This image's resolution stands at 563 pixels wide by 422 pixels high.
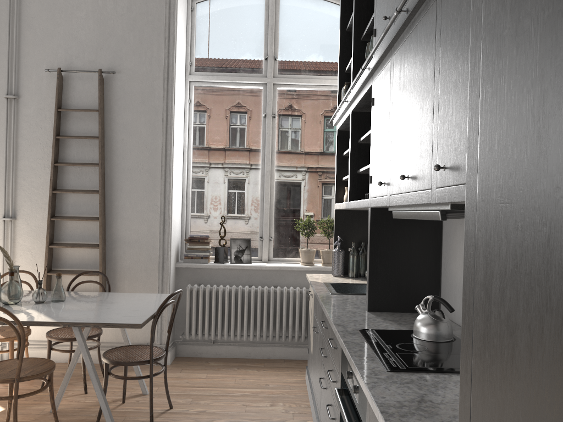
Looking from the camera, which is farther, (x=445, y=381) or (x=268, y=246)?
(x=268, y=246)

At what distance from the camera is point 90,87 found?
15.3 feet

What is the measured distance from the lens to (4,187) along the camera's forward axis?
461 centimetres

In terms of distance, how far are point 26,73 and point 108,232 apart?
1.70 meters

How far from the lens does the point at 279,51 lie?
5.19m

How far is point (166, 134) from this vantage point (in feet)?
15.3

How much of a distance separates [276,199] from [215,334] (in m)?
1.52

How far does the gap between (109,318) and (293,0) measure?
12.5ft

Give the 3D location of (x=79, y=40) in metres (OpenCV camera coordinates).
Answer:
(-1.93, -1.66, 4.65)

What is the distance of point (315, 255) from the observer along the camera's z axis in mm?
5200

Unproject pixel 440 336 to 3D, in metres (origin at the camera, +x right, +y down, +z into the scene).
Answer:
(0.67, 0.51, 2.06)

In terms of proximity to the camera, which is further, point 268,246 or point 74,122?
point 268,246

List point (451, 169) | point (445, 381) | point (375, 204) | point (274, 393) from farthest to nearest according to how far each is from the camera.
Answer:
point (274, 393), point (375, 204), point (445, 381), point (451, 169)

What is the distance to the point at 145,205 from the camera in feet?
15.3

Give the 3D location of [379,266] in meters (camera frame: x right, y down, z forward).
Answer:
(0.55, 0.28, 2.71)

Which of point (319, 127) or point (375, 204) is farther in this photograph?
point (319, 127)

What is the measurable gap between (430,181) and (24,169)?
4.21 m

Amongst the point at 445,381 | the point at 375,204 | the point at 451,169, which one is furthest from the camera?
the point at 375,204

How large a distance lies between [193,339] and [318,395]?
1865 mm

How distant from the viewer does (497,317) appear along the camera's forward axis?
2.33ft

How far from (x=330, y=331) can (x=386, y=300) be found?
0.35m

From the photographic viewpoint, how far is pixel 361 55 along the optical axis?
3.50 m

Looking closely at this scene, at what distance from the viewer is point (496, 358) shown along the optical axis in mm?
711
